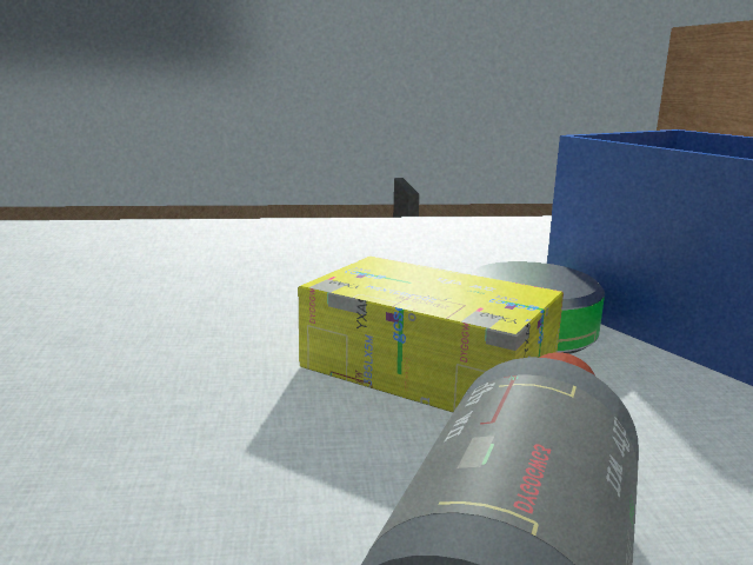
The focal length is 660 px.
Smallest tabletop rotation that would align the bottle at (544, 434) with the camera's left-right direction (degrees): 68
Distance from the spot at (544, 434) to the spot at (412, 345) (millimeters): 144
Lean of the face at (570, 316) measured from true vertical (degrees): 0
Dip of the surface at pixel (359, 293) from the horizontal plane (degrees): 2
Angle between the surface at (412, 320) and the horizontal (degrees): 90
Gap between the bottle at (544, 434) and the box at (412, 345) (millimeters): 12
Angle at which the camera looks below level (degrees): 18
